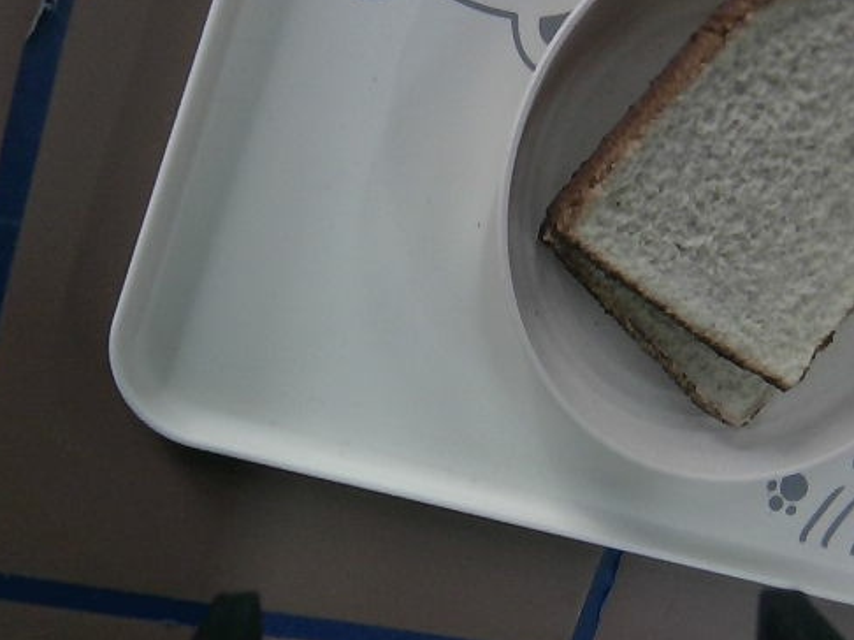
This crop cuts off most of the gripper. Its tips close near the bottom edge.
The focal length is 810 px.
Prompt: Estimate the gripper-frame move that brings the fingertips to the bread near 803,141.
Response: You'd move 10.0 cm right, 10.2 cm up and 10.5 cm forward.

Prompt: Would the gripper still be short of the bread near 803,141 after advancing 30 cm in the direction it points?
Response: No.

